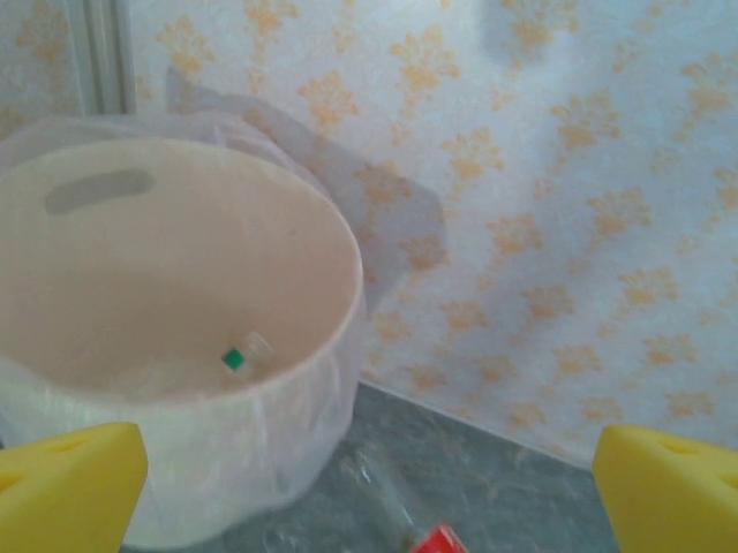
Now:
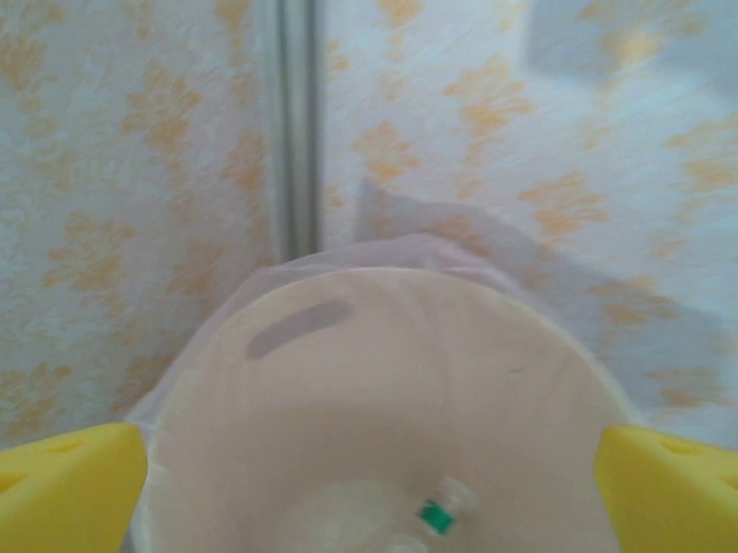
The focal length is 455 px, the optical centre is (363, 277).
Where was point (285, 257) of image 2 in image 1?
hidden
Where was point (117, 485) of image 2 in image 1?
on the gripper
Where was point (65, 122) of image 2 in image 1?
out of view
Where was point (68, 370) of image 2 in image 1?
out of view
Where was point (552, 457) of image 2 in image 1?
[314, 292]
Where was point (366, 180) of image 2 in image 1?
[171, 72]
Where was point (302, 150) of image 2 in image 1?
[106, 34]
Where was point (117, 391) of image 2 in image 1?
out of view
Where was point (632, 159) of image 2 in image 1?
[371, 63]
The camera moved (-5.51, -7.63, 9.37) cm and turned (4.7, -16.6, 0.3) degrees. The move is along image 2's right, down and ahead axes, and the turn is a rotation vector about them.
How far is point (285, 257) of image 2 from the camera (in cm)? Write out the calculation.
Same point in image 1: hidden, so can't triangulate
Depth ≈ 45.5 cm
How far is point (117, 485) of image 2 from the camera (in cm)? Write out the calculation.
Same point in image 1: it moves with the camera, so can't triangulate
Depth ≈ 8.5 cm
